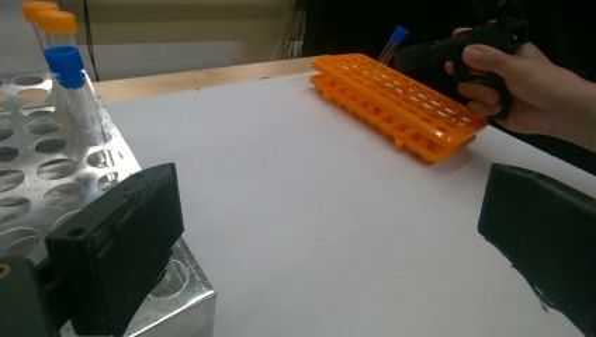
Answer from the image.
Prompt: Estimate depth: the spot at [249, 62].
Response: Measured from the camera, the spot at [249, 62] is 85.1 inches away.

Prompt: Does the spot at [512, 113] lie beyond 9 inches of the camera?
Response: Yes

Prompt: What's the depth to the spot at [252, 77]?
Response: The spot at [252, 77] appears at a camera distance of 21.1 inches.

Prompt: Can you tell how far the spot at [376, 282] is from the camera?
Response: The spot at [376, 282] appears at a camera distance of 9.3 inches.

